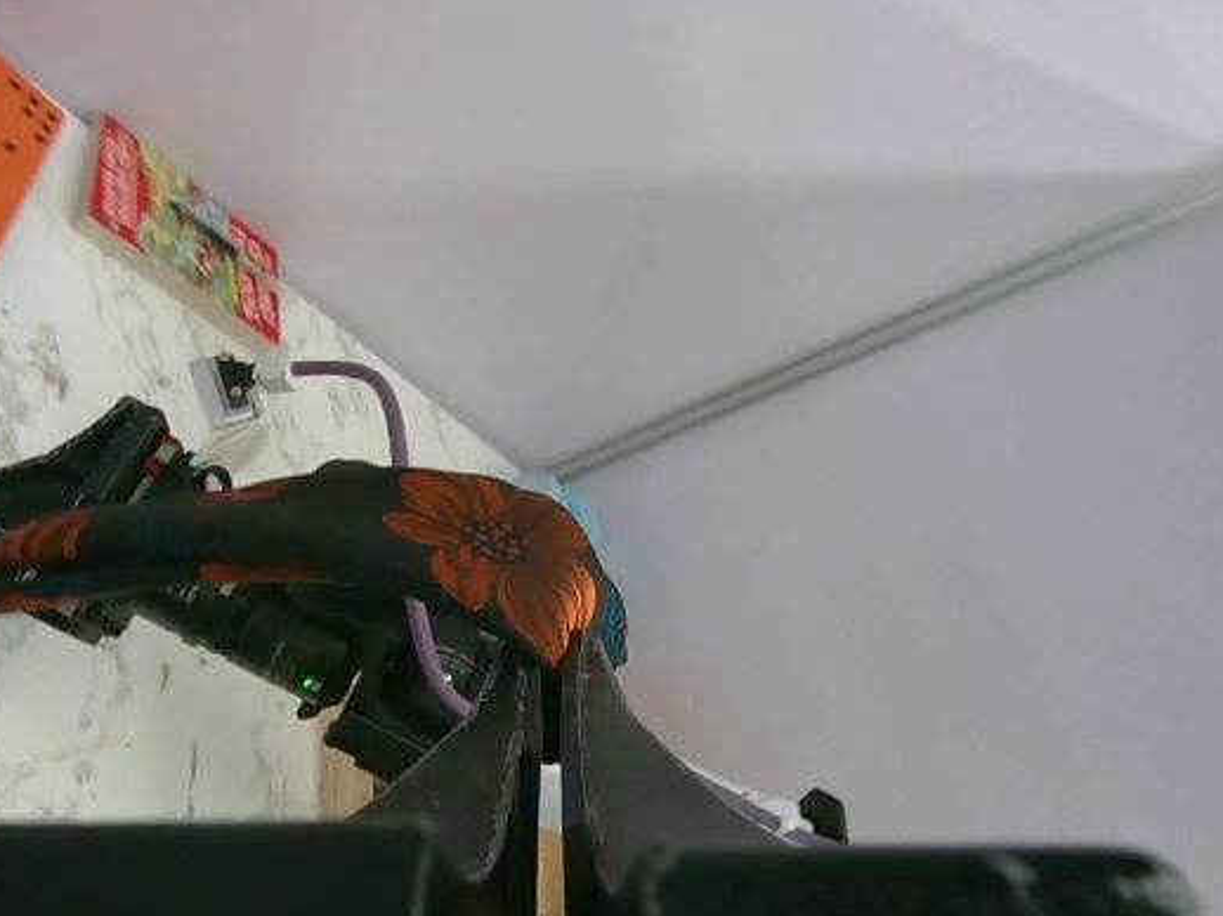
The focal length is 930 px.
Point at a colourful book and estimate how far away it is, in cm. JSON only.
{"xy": [145, 213], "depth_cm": 76.2}
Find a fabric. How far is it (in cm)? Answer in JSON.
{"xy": [482, 548], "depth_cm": 14.6}
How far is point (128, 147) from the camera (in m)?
0.775
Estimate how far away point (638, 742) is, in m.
0.100
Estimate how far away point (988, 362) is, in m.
1.059
